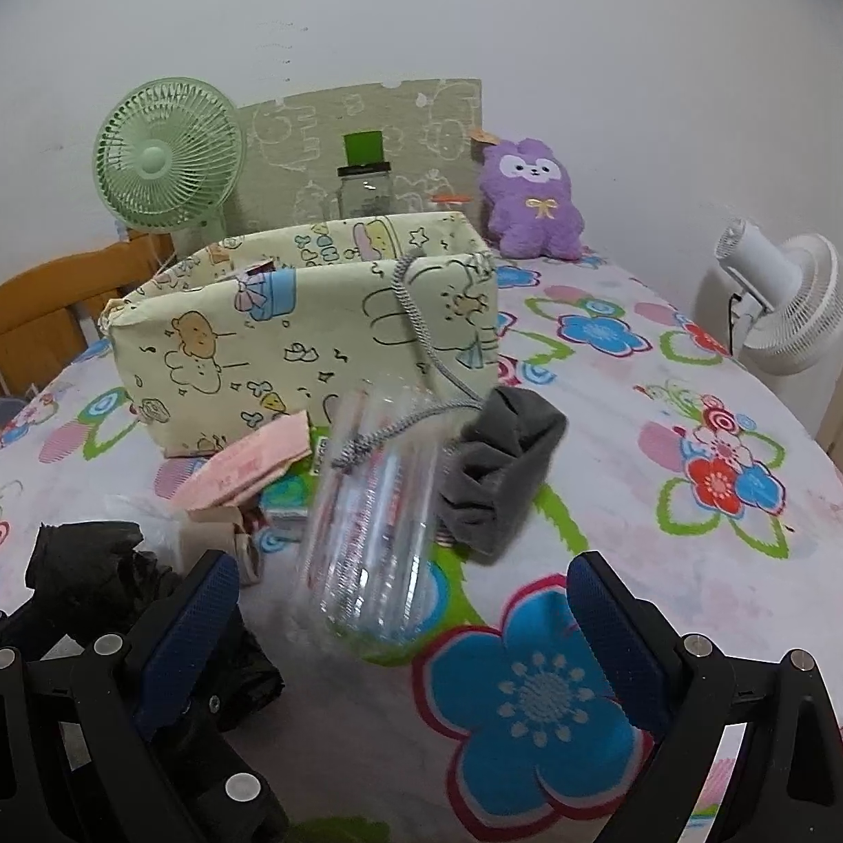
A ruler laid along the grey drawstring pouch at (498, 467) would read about 5.9 cm.
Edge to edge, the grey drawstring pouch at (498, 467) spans 3.2 cm.
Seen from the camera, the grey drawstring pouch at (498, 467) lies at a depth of 14.0 cm.
